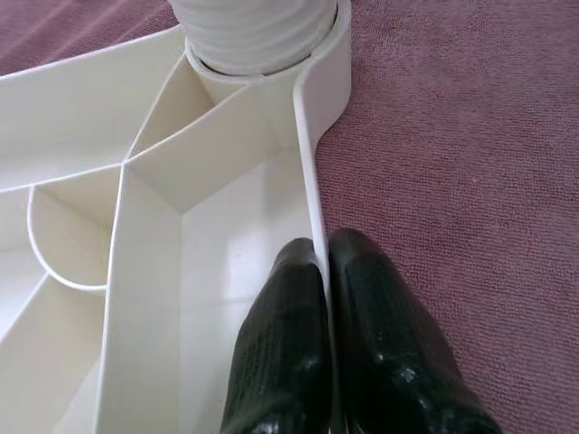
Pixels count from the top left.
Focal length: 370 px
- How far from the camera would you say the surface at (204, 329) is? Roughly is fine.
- Around 12 centimeters.
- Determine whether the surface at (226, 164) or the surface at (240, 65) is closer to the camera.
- The surface at (240, 65) sits closer.
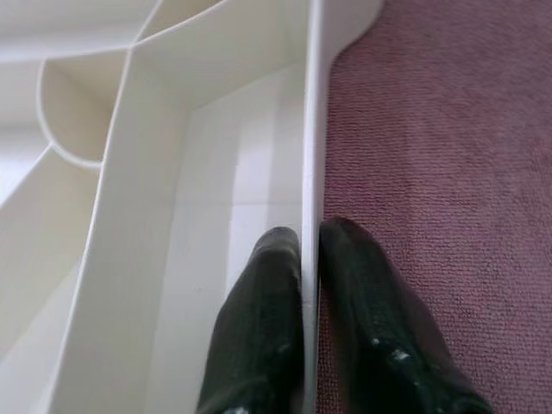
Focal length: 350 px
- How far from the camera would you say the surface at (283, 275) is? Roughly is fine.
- Around 7 centimeters.
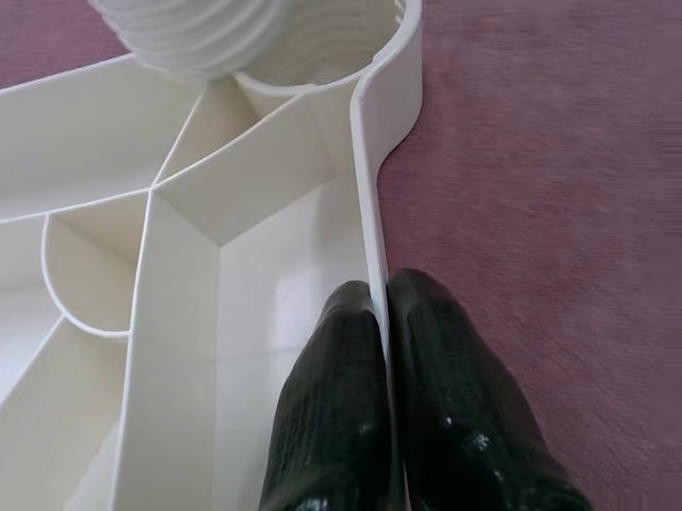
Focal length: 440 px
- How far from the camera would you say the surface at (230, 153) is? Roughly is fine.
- Around 13 centimeters.
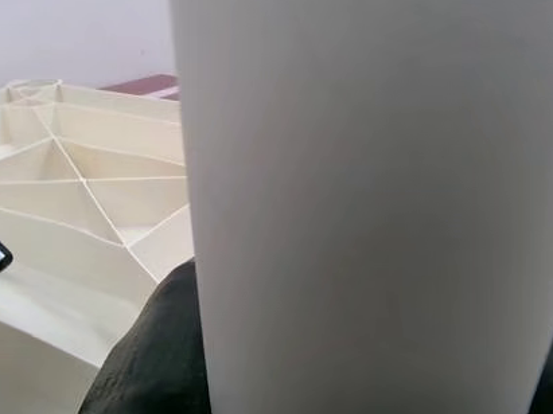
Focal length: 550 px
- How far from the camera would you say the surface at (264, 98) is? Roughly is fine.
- Around 5 centimeters.
